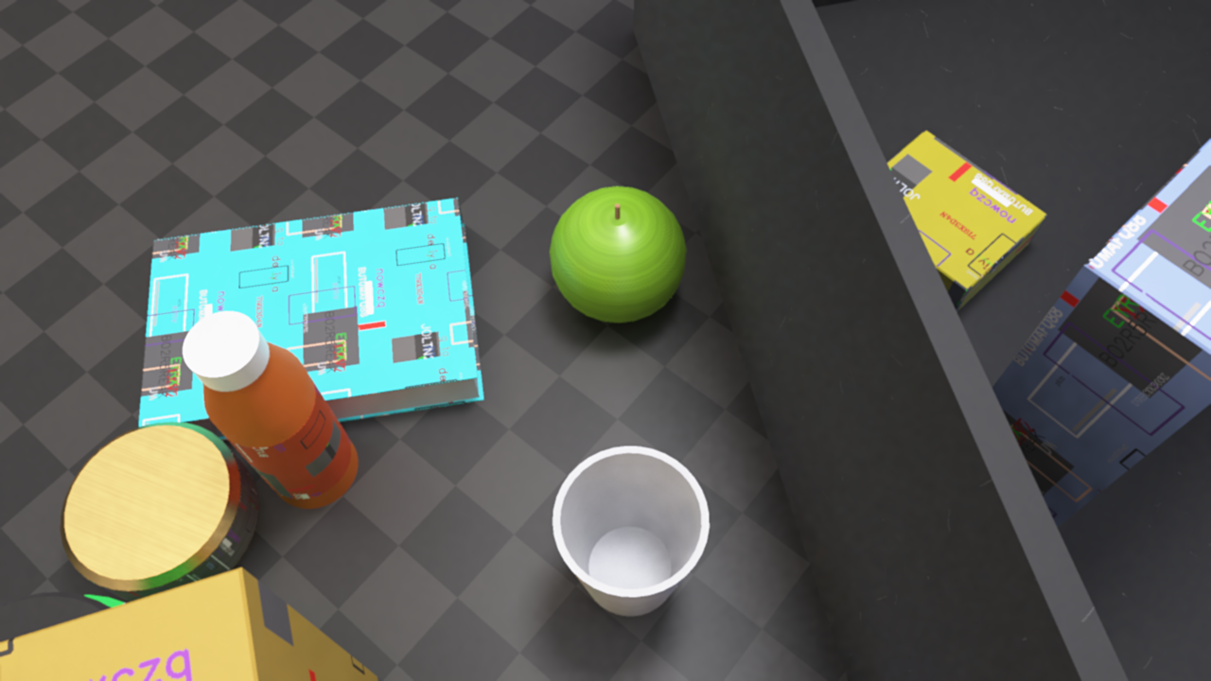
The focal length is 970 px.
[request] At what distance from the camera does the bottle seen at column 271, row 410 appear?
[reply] About 40.7 centimetres
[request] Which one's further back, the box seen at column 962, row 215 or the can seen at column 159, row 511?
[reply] The box
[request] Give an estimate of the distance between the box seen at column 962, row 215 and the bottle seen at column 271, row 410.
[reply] About 37.7 centimetres
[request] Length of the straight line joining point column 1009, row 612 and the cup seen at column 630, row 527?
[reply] About 23.6 centimetres
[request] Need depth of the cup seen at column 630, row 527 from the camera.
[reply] About 48.1 centimetres
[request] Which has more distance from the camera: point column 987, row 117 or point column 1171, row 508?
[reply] Point column 987, row 117
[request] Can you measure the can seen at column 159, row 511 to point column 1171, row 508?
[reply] About 49.4 centimetres
